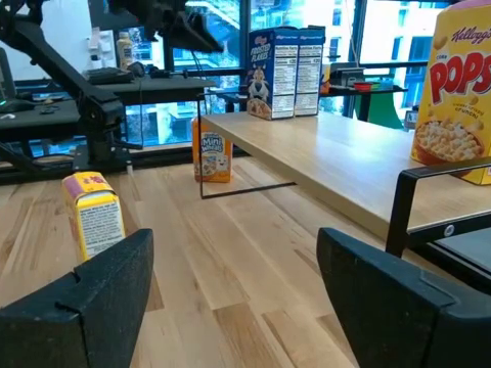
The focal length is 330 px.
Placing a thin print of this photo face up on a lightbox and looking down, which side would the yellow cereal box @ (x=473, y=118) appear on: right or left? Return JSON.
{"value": "right"}

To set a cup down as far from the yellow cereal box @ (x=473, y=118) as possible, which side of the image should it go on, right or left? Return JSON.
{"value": "left"}

